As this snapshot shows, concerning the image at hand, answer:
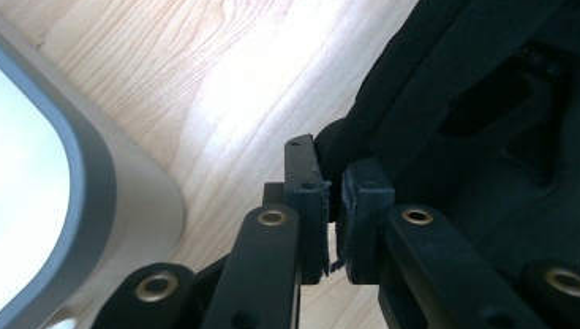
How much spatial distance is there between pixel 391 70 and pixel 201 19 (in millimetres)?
150

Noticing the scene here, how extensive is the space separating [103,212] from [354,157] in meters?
0.07

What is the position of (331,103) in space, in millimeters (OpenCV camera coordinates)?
(22, -32, 182)

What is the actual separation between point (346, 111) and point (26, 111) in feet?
0.52

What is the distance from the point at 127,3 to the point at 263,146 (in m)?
0.12

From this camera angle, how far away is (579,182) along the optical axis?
141 millimetres

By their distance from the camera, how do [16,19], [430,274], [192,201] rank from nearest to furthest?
[430,274], [192,201], [16,19]

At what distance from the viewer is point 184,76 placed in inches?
7.70

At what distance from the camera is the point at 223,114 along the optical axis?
18.8 centimetres

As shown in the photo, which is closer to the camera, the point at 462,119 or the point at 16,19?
the point at 462,119

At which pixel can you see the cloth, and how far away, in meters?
(470, 100), 0.159 meters

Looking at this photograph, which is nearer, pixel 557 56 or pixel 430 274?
pixel 430 274

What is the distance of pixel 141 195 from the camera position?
131mm

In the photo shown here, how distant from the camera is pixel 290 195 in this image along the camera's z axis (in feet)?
0.28

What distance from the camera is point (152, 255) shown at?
150mm

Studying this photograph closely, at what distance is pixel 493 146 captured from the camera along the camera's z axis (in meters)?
0.15

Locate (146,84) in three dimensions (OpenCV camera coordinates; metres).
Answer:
(-0.082, -0.046, 0.197)

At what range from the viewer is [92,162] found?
0.10 m
